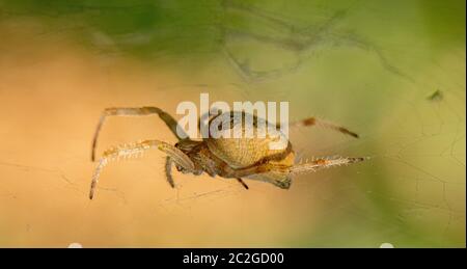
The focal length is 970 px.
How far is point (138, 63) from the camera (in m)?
0.095
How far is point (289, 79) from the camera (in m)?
0.098
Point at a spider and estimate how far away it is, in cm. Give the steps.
Location: (220, 153)
Edge pixels: (93, 142), (363, 159)
Apparent size = √((363 − 93)² + (159 − 142)²) = 271 px
Actual size ≈ 2.1 cm
Distance from the camera = focal length × actual size / apparent size = 970 × 2.1 / 271 = 7.5 cm
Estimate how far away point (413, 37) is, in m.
0.097
